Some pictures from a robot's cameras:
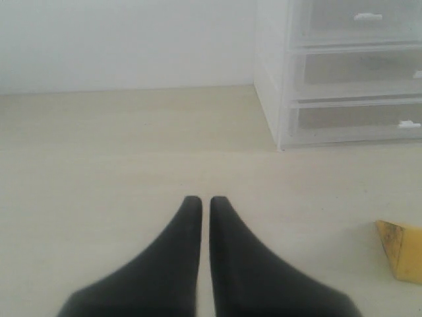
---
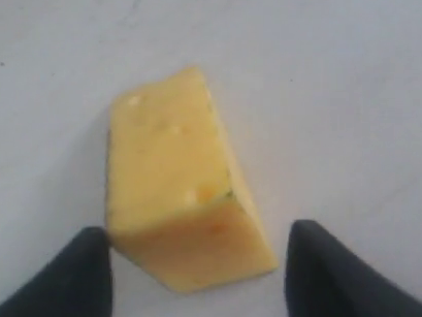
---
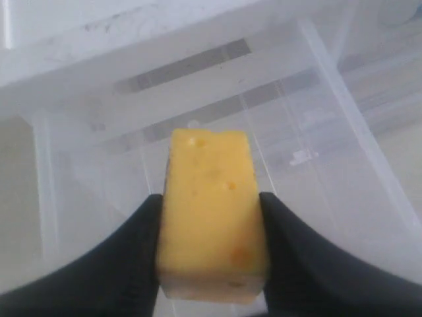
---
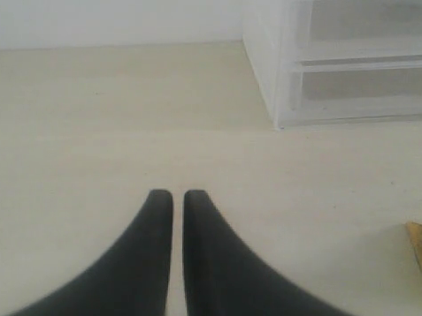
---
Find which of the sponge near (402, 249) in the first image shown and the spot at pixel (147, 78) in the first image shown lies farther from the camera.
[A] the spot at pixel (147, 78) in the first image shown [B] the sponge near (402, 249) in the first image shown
[A] the spot at pixel (147, 78) in the first image shown
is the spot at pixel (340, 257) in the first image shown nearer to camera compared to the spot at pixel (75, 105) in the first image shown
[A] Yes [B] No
[A] Yes
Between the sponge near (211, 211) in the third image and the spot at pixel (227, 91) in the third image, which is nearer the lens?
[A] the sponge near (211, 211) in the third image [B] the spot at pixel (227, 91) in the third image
[A] the sponge near (211, 211) in the third image
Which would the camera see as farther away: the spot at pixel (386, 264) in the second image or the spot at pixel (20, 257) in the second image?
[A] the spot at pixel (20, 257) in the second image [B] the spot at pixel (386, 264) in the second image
[A] the spot at pixel (20, 257) in the second image
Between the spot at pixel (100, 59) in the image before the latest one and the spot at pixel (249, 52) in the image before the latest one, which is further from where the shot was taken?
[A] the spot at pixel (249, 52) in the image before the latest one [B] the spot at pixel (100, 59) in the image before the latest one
[A] the spot at pixel (249, 52) in the image before the latest one
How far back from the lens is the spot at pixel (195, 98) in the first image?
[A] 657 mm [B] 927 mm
[A] 657 mm
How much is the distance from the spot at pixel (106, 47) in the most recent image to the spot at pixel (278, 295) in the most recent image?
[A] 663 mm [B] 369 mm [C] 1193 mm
[A] 663 mm
